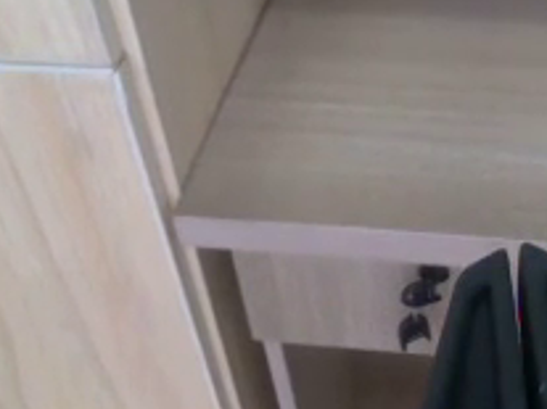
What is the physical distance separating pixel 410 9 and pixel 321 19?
0.07 meters

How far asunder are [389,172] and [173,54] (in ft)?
0.48

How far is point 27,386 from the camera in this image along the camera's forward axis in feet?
2.29

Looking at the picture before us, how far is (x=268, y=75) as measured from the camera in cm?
63.7

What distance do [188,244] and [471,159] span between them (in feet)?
0.61

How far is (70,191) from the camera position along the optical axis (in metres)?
0.54

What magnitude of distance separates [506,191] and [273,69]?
7.88 inches

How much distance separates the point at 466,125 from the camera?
575 mm

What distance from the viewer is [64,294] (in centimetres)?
60.9

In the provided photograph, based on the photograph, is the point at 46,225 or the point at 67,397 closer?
the point at 46,225

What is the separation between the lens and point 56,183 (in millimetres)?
543

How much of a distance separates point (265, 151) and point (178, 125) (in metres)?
0.06

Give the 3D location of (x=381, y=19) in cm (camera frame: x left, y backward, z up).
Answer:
(-8.4, -67.3, 13.9)

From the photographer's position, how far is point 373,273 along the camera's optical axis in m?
0.55

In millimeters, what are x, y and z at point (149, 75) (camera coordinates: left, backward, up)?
(65, -502, 68)

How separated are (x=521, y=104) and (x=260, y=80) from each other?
0.602 ft

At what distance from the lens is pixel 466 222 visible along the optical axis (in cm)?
50.9

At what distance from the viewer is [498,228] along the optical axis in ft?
1.65

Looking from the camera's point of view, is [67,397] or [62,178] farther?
[67,397]

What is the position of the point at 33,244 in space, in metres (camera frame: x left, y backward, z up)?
(0.149, -0.583, -0.027)
